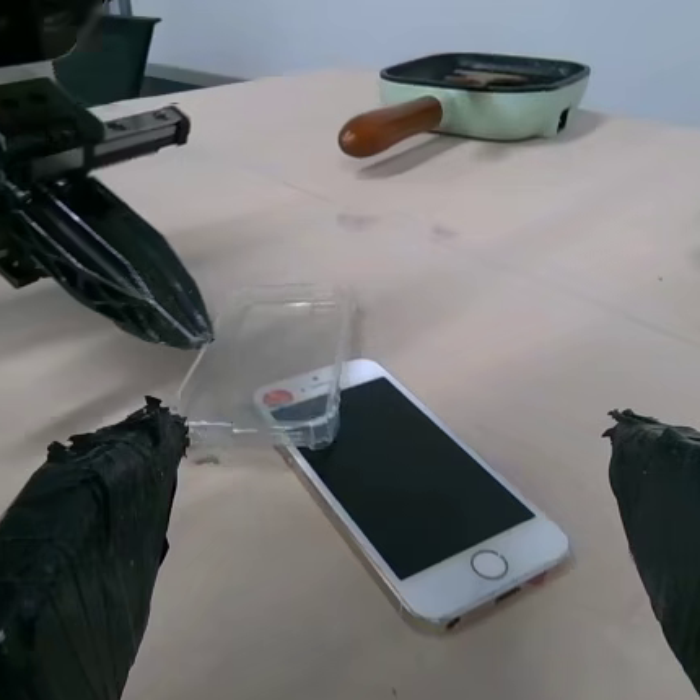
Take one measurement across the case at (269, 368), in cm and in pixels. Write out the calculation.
Real size ≈ 6.1 cm
Endpoints: (191, 368), (341, 368)
Size in pixels = 341 - 191 = 150 px
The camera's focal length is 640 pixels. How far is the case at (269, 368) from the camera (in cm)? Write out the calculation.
Distance from the camera = focal length * real size / size in pixels = 640 * 6.1 / 150 = 26.0 cm
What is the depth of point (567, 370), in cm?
25.6
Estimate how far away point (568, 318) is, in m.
0.288
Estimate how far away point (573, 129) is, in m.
0.536
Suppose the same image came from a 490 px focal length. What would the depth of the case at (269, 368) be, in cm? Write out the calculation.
Distance from the camera = focal length * real size / size in pixels = 490 * 6.1 / 150 = 19.9 cm
